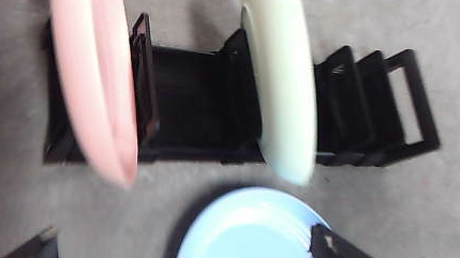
The green plate at (284, 64): which way does the pink plate at (97, 96) have to move to get there, right or left?
Right.
Is 300 millimetres of forward travel enough to carry the fingertips beyond the point where they line up with the pink plate at (97, 96)?
Yes.
